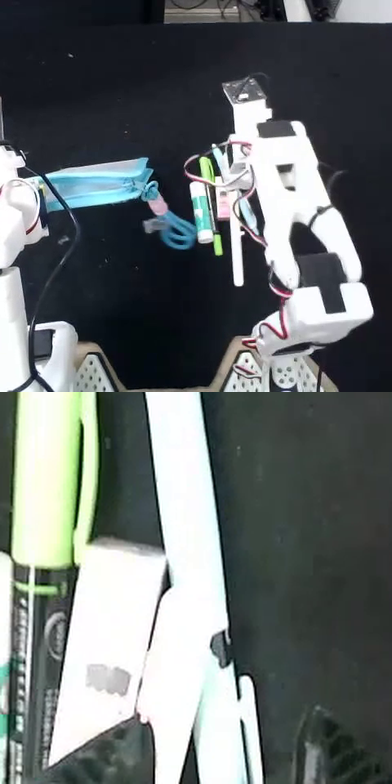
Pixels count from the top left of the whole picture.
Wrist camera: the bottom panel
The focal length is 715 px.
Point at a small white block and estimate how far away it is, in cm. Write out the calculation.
Position in the image: (101, 651)
Edges: (66, 649), (142, 662)
Size in pixels = √((142 − 66)² + (662 − 649)²) = 77 px
Physical size ≈ 1.6 cm
Distance from the camera = focal length × physical size / size in pixels = 715 × 1.6 / 77 = 14.9 cm
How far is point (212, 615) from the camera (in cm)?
14.9
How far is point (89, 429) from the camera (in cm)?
14.3
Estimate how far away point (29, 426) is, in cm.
14.1
